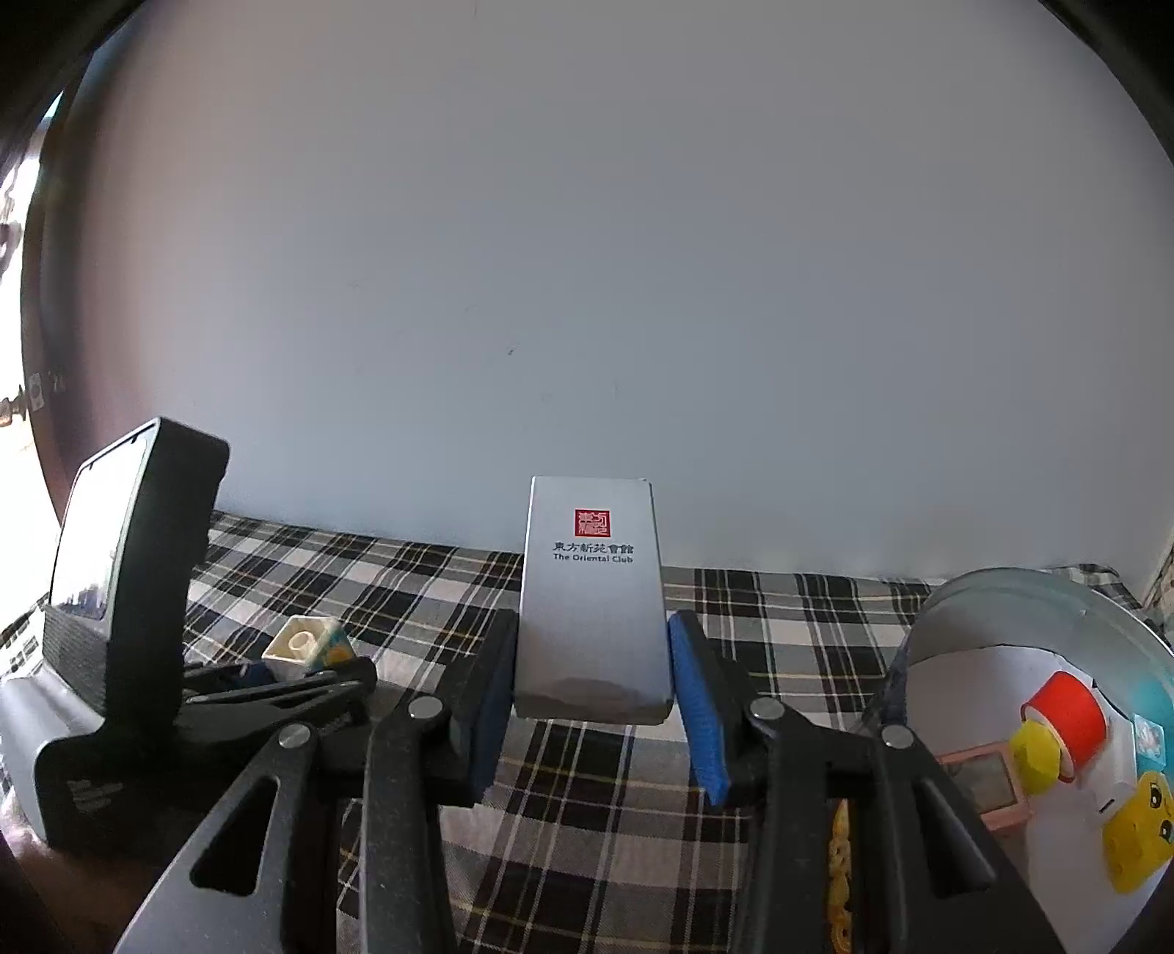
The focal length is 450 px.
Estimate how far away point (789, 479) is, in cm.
26.1
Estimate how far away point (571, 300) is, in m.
0.24
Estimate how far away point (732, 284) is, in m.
0.22
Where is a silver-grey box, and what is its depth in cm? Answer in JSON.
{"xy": [593, 637], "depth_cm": 10.9}
